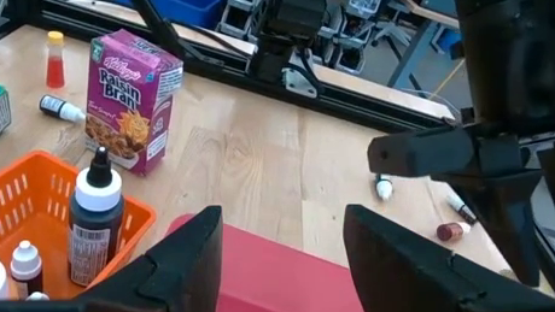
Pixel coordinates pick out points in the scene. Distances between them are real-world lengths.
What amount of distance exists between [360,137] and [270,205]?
0.237 m

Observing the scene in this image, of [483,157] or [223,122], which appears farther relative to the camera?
[223,122]

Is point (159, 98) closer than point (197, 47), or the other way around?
point (159, 98)

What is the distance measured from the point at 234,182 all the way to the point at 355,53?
2029 millimetres

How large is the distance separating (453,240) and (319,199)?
0.167 meters

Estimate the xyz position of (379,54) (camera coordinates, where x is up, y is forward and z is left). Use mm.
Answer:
(911, 3577, -904)

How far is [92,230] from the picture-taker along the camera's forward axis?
0.238 m

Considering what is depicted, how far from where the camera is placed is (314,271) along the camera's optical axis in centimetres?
29.3

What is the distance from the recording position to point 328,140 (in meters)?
0.562

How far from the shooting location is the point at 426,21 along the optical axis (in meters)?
2.437

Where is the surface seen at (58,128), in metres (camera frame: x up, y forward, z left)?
(0.030, 0.396, 0.234)

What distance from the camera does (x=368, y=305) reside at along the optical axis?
9.2 centimetres

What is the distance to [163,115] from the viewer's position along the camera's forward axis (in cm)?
35.7

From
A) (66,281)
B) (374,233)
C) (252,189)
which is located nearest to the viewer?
(374,233)

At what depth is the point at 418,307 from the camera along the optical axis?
0.234 ft

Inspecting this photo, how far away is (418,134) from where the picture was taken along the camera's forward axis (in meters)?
0.203

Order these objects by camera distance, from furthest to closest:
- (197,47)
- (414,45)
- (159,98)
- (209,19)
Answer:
(414,45) → (209,19) → (197,47) → (159,98)

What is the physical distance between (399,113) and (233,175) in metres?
0.372

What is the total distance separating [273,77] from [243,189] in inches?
9.14

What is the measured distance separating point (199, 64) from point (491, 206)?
1.492 ft

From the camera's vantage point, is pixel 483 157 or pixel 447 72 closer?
pixel 483 157

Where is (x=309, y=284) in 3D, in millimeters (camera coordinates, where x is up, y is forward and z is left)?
(-99, 302, -24)

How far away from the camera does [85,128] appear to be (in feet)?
1.232
